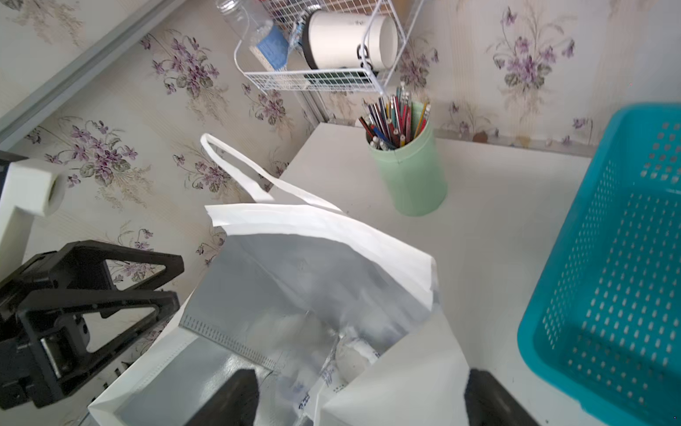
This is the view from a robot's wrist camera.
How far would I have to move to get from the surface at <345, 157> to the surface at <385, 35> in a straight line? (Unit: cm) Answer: The distance separating the surface at <345, 157> and the surface at <385, 35> is roughly 33.3cm.
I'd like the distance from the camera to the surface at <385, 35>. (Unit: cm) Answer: Along the camera's viewing axis, the surface at <385, 35> is 39.7cm out.
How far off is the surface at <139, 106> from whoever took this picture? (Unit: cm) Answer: The surface at <139, 106> has a depth from the camera of 58.1cm.
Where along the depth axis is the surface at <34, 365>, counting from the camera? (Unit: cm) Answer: The surface at <34, 365> has a depth from the camera of 18.9cm.
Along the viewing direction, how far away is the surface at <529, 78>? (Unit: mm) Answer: From where the picture was taken, the surface at <529, 78> is about 470mm away.
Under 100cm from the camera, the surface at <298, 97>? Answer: Yep
